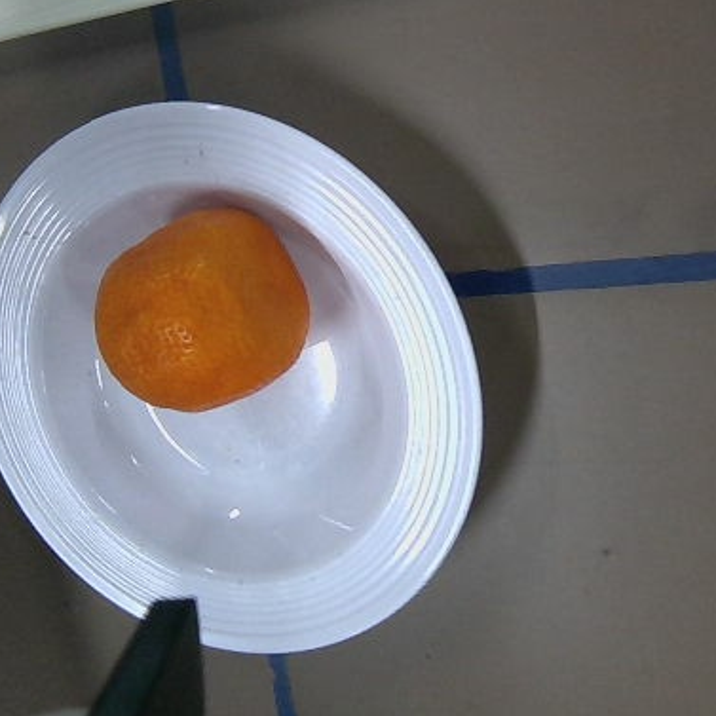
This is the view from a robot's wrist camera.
Question: gripper has to go right for the plate at pixel column 304, row 504?
Answer: No.

Question: gripper has to go right for the orange at pixel column 202, row 308?
Answer: No.

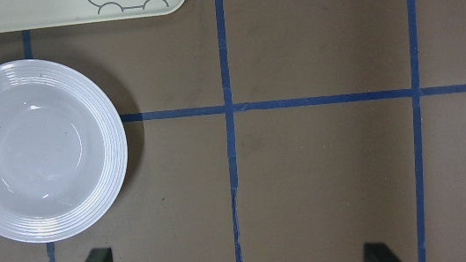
Question: gripper has to go right for the plate at pixel column 33, row 148?
Answer: No.

